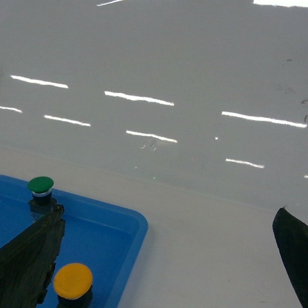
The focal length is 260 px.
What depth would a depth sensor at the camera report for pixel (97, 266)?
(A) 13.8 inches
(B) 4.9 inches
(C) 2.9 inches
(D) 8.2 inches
(A) 13.8 inches
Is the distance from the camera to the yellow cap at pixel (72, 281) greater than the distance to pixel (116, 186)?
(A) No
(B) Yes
(A) No
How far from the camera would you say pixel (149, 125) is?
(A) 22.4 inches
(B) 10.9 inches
(A) 22.4 inches
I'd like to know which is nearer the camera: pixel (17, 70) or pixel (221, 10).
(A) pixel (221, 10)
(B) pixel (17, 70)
(A) pixel (221, 10)
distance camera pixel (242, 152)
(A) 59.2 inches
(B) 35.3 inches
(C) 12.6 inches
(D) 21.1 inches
(D) 21.1 inches
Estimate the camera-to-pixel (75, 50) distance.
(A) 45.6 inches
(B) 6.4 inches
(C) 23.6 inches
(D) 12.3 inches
(C) 23.6 inches
